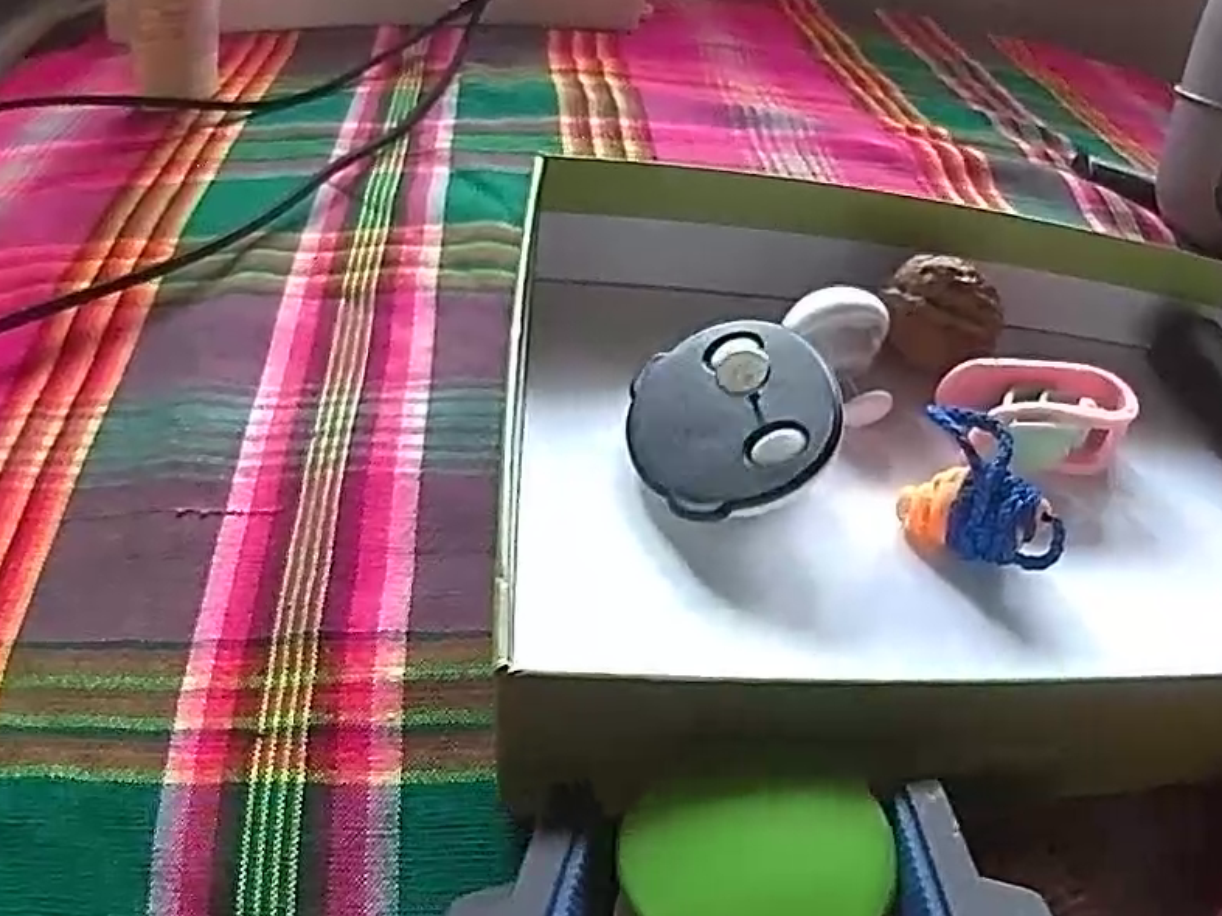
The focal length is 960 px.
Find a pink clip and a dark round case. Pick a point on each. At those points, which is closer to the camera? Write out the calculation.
Pink clip: at (1041, 410), depth ≈ 20.0 cm
Dark round case: at (738, 441), depth ≈ 17.3 cm
Compare the depths: 17.3 < 20.0
Answer: dark round case
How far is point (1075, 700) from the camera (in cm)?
12.8
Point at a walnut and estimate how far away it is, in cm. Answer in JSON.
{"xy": [943, 306], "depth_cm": 21.1}
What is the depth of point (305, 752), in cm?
13.5
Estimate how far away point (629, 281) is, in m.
0.230
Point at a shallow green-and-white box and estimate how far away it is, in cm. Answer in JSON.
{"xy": [1056, 738], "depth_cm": 13.5}
